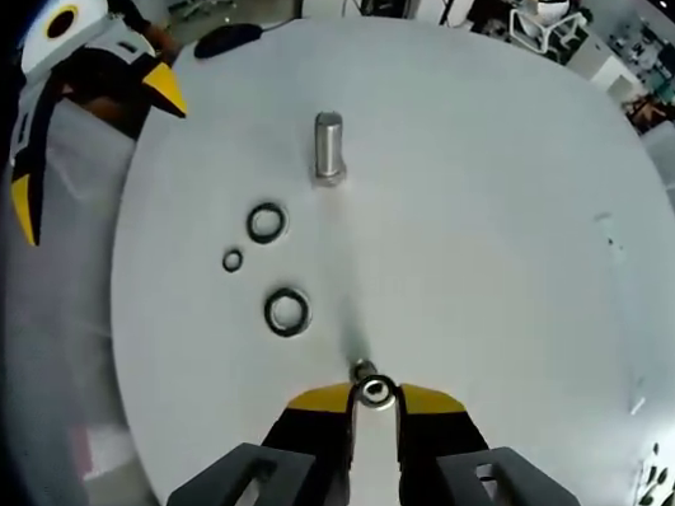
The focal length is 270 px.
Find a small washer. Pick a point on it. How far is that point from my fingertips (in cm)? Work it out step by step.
Where the fingertips would meet: pixel (373, 391), depth ≈ 12.5 cm
Small washer: pixel (259, 237), depth ≈ 19.6 cm
Forward = object depth - fingertip depth = 19.6 - 12.5 = 7.1 cm
Right of the fingertips ≈ -8.5 cm
Down from the fingertips ≈ -8.6 cm
Straight-line distance = √(forward² + right² + down²) = √(7.1² + (-8.5)² + (-8.6)²) = 14.0 cm
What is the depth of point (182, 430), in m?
0.15
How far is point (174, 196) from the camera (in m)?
0.20
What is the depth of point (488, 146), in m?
0.26
